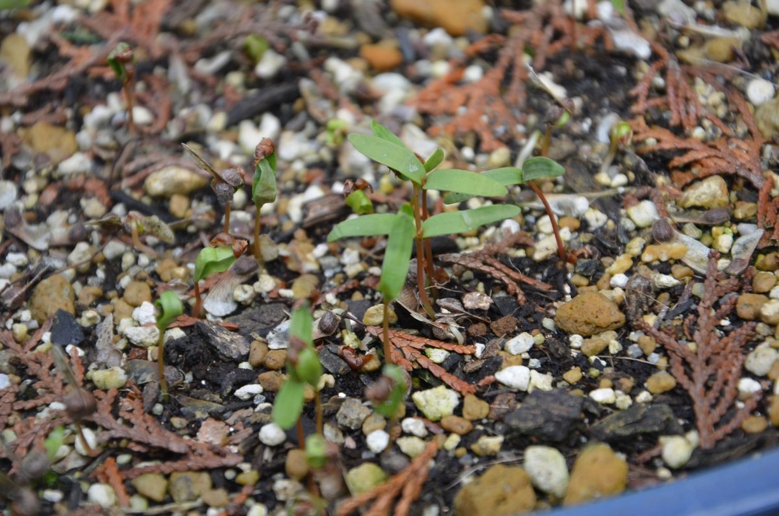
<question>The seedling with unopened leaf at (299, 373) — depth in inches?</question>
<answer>6.6 inches</answer>
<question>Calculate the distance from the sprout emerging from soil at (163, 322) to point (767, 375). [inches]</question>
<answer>3.7 inches</answer>
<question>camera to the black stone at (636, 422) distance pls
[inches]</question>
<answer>7.0 inches</answer>
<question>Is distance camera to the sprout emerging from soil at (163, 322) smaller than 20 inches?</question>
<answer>yes</answer>
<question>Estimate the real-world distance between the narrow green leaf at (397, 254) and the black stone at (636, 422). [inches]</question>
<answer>1.8 inches</answer>
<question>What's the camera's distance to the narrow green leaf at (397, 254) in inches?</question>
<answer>6.8 inches</answer>
